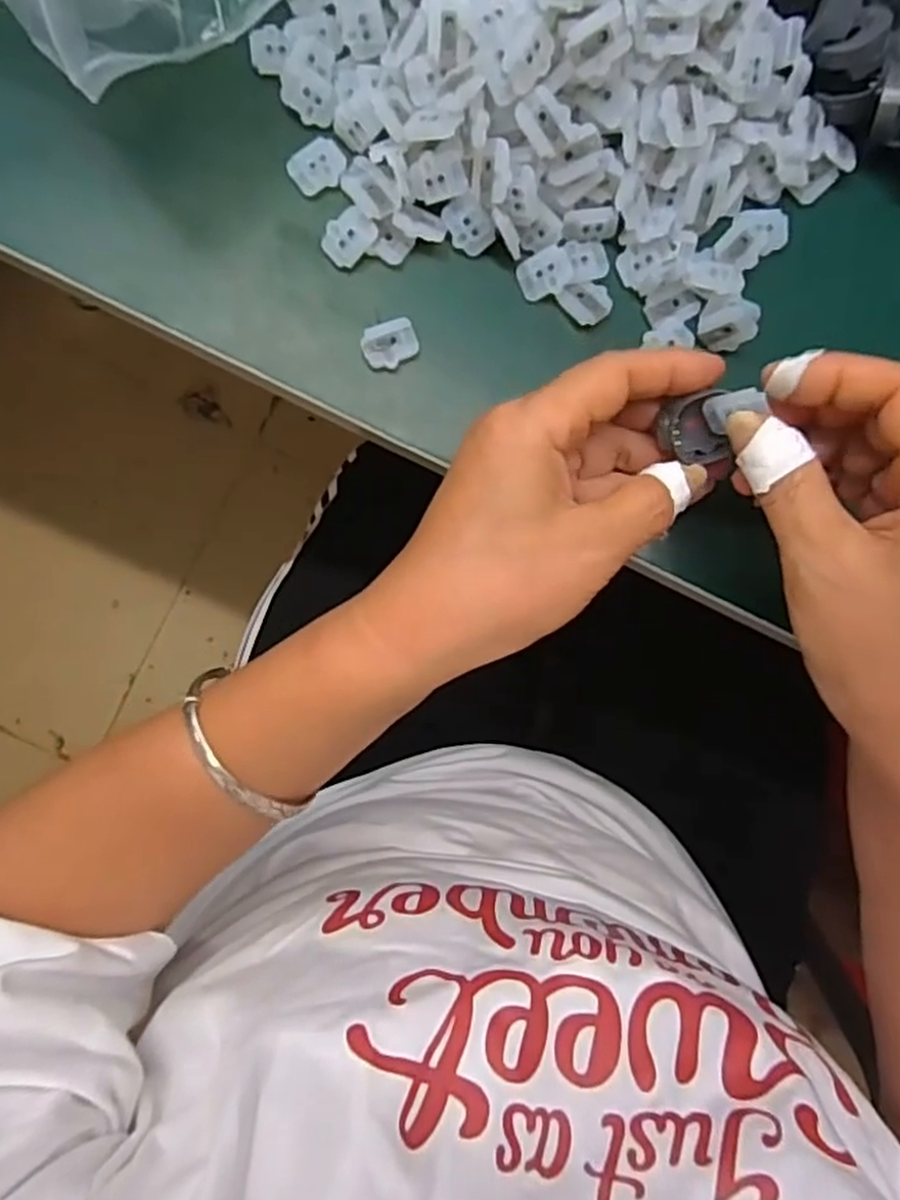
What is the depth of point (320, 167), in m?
0.300
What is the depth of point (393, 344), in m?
0.300
